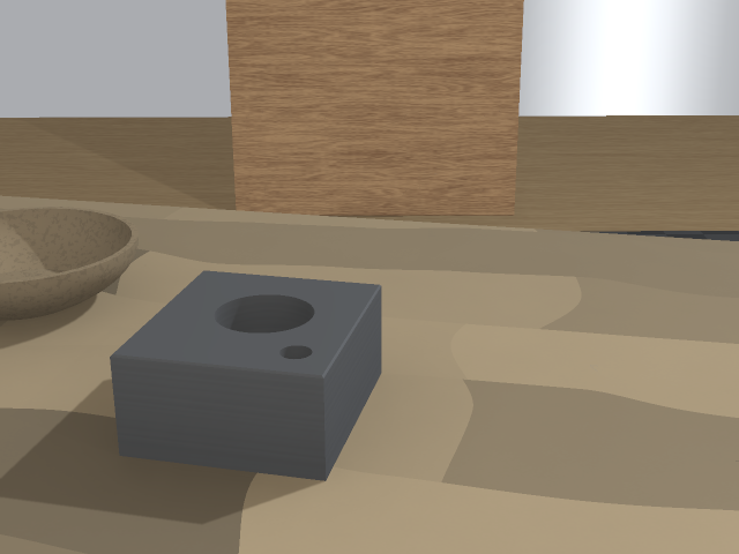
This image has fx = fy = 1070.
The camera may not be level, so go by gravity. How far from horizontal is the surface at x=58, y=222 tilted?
About 69 deg
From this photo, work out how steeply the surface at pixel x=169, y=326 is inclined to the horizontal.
About 0 deg
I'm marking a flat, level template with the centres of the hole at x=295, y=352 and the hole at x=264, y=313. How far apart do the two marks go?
About 2.7 cm
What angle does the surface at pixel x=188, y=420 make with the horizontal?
About 90 deg
